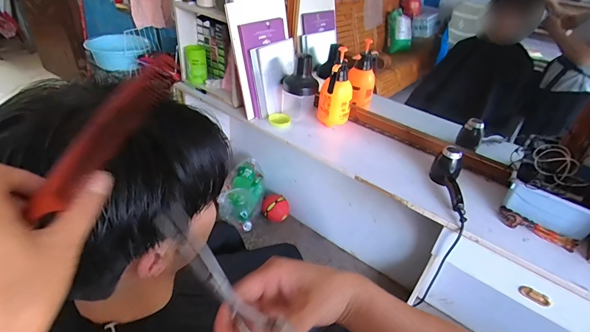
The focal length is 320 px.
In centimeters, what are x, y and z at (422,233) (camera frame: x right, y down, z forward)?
(55.8, 29.8, 142.0)

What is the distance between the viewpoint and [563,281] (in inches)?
31.88

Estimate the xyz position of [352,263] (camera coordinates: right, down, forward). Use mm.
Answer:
(290, 497, 1651)

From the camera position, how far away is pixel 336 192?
1629 millimetres

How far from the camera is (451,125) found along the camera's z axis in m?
1.461

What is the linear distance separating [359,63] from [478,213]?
755 mm

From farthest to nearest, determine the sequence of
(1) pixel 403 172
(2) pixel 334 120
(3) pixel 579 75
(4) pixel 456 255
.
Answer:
1. (3) pixel 579 75
2. (2) pixel 334 120
3. (1) pixel 403 172
4. (4) pixel 456 255

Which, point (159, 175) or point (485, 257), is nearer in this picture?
point (159, 175)

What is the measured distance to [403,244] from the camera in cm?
151.6

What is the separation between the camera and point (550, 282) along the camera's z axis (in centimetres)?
83.0

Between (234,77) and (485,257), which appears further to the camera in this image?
(234,77)

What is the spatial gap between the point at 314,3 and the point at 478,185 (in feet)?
3.609

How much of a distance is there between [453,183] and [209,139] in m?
0.888

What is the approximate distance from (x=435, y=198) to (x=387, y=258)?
0.660m

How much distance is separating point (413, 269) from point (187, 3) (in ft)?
5.186

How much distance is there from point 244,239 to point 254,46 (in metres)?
1.003

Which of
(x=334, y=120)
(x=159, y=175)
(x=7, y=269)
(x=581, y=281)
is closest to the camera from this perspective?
(x=7, y=269)

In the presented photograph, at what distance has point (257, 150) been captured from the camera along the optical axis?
6.152ft

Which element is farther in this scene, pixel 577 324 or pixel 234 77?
pixel 234 77

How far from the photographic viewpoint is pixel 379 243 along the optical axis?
161.0 cm

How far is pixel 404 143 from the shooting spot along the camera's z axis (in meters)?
1.286

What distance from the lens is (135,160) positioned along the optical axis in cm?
26.2

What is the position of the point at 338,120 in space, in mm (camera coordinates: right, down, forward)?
(175, -185, 1317)
